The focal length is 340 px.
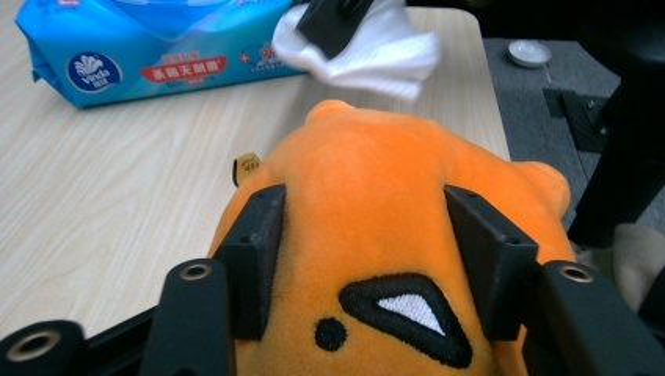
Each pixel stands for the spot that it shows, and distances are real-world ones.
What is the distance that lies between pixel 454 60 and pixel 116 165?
0.275 m

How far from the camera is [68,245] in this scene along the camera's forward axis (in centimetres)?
19.0

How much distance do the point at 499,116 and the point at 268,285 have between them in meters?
0.230

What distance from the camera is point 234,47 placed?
24.7cm

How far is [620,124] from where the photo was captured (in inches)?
10.92

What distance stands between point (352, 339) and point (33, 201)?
0.236 m

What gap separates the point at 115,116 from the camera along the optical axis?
0.847 ft

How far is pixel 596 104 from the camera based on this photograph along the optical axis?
121.8cm

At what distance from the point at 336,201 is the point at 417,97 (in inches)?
7.75

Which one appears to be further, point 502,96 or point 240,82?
point 502,96

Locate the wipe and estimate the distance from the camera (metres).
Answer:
(369, 55), 0.155 metres

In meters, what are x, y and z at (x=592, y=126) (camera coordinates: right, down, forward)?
(0.881, -0.212, 1.146)

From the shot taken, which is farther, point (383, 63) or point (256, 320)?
point (383, 63)

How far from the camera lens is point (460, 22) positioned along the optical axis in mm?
333

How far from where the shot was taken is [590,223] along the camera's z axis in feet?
1.112

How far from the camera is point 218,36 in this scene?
0.239m

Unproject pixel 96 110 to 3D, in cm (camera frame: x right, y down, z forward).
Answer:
(-18.4, -6.1, 26.3)

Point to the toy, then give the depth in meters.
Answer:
(375, 173), 0.095 meters

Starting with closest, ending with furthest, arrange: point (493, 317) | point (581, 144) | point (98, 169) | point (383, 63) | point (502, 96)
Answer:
1. point (493, 317)
2. point (383, 63)
3. point (98, 169)
4. point (581, 144)
5. point (502, 96)
